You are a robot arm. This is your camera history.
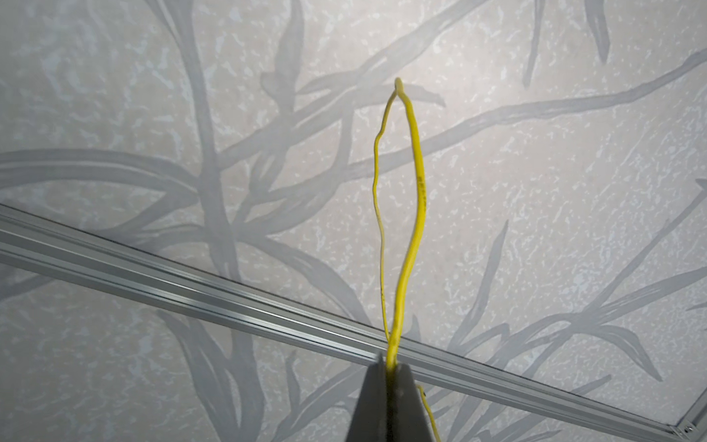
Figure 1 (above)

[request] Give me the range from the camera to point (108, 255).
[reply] 33.5 cm.
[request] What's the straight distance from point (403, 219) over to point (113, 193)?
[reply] 29.2 cm.
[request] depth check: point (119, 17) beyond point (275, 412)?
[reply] No.
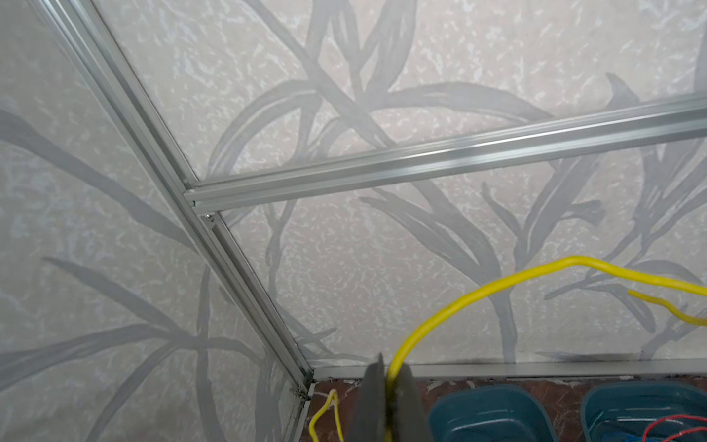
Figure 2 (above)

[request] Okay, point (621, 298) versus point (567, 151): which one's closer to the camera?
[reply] Point (567, 151).
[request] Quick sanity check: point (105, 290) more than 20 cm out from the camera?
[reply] Yes.
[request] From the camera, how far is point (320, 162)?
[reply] 39.4 cm.
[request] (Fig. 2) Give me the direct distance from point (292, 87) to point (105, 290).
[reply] 28.6 cm.
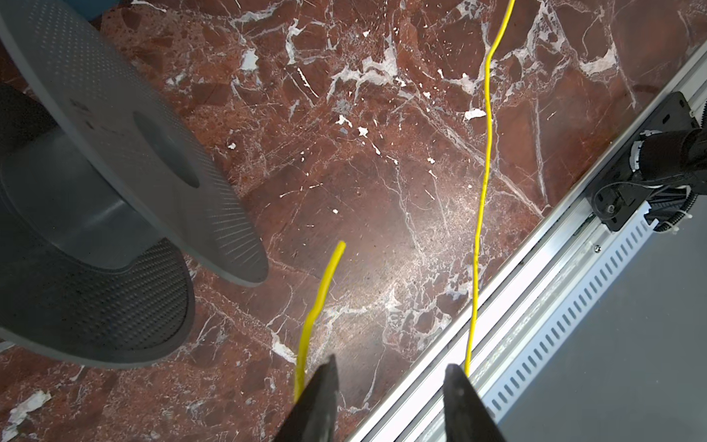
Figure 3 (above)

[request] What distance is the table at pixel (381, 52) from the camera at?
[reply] 33.9 cm.
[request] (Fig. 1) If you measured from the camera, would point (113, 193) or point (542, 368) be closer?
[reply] Point (113, 193).
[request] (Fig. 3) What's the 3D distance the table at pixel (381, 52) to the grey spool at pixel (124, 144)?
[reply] 26.0 cm.
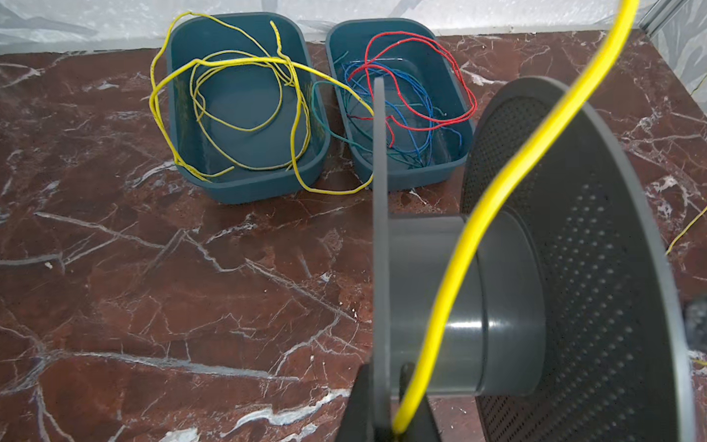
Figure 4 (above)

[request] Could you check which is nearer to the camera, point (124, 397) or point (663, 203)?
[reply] Point (124, 397).
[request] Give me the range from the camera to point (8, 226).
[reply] 39.8 cm.
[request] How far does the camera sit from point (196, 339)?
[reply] 36.6 cm.
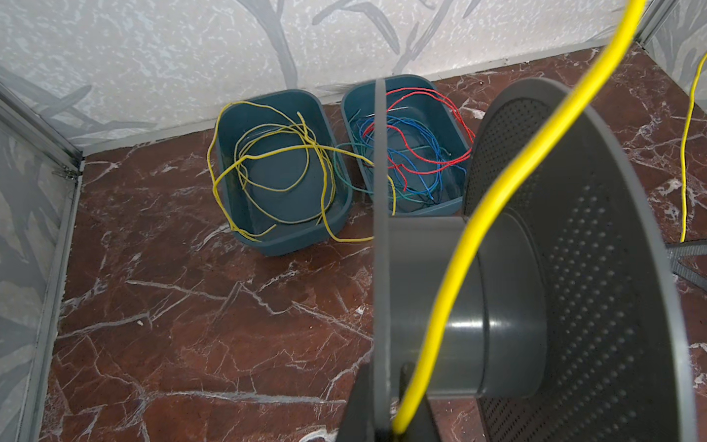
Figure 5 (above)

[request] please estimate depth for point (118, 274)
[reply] 50.1 cm.
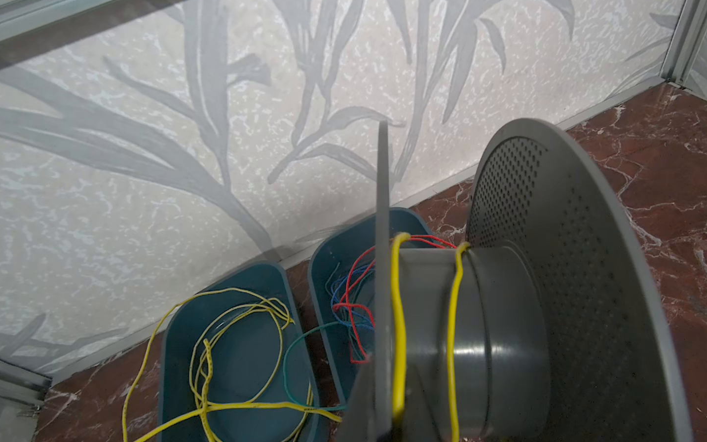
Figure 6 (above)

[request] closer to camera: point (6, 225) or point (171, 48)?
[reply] Point (171, 48).
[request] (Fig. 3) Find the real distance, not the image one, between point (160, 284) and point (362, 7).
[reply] 29.7 cm.
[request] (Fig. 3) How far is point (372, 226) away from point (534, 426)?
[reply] 31.7 cm.
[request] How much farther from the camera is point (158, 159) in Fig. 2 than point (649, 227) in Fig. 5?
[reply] 35.7 cm.
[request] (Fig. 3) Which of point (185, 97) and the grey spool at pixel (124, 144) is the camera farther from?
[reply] Point (185, 97).
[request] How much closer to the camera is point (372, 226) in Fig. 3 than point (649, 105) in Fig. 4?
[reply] 17.7 cm.
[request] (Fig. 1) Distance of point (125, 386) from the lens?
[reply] 42.8 cm.
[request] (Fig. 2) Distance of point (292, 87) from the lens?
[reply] 37.0 cm.
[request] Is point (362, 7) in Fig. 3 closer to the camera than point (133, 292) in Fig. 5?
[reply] Yes.
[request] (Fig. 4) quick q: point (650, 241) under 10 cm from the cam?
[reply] Yes.
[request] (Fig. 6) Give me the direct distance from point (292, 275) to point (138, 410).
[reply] 24.4 cm.
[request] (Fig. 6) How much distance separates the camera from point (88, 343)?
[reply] 57.9 cm.
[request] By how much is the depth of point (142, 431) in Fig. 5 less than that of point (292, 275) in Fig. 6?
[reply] 11.7 cm.
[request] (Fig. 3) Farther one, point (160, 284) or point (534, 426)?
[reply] Point (534, 426).
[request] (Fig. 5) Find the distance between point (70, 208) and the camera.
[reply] 58.3 cm.
